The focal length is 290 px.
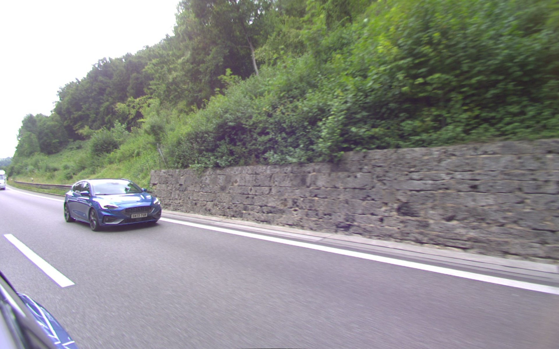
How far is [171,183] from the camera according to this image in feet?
40.7

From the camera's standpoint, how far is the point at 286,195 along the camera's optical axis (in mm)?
8245

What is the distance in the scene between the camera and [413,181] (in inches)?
238

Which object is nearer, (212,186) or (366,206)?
(366,206)

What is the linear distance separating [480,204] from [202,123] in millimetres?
9437

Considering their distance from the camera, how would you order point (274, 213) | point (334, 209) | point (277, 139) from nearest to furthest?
1. point (334, 209)
2. point (274, 213)
3. point (277, 139)

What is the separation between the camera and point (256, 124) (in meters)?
9.59

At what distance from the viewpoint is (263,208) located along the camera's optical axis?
859 centimetres

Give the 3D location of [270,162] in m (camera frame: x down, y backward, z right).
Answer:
(-0.34, -9.46, -0.14)

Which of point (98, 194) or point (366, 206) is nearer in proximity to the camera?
point (366, 206)

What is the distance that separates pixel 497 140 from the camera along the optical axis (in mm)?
5479

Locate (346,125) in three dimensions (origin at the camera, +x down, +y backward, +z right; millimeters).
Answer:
(-1197, -7401, 1805)

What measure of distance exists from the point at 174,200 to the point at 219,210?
3.10 m

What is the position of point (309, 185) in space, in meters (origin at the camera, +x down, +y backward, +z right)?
(0.30, -7.73, 0.91)

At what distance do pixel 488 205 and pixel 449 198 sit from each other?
1.97 ft

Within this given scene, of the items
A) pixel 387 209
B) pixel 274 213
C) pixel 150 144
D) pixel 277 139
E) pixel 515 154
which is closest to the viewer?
pixel 515 154

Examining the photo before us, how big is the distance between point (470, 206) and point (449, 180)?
0.60 m

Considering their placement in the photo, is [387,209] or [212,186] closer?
[387,209]

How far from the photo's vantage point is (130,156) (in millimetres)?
26028

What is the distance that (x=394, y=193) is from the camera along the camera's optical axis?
6250 millimetres

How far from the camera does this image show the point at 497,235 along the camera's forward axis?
4.93 meters

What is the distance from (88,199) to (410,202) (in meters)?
9.35

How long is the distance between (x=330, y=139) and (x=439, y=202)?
134 inches
